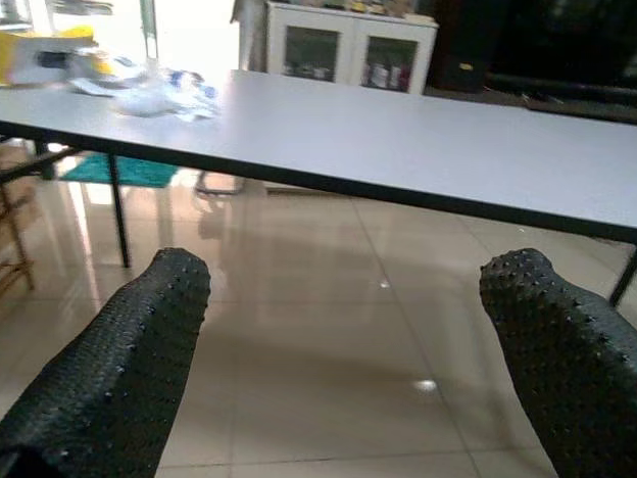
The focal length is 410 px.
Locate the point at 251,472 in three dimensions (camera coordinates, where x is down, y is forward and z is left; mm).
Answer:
(477, 839, 137)

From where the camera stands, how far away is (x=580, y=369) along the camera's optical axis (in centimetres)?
6.7

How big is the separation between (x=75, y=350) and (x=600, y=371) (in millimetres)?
81

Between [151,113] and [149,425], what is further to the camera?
[151,113]

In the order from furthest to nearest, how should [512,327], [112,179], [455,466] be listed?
1. [112,179]
2. [455,466]
3. [512,327]

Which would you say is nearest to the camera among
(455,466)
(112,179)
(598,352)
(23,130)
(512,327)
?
(598,352)

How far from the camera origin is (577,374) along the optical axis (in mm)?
68

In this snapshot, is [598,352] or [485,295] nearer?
[598,352]

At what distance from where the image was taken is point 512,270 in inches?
3.64

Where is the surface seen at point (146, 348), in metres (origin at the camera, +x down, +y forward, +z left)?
(0.018, 0.066, 0.028)

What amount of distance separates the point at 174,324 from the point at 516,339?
0.070 m

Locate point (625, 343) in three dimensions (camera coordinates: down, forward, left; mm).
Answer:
(16, 63, -47)

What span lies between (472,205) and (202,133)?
356mm

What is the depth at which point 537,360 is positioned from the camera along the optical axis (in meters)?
0.079

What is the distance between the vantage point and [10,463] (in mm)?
53

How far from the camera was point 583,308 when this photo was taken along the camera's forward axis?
2.77 inches

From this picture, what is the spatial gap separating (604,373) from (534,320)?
18 mm

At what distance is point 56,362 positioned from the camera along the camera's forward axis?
61mm

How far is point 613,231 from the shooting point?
441mm

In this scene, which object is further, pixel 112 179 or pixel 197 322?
pixel 112 179

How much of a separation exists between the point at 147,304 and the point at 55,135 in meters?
0.541

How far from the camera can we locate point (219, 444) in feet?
2.893

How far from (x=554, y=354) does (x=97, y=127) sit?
581 millimetres
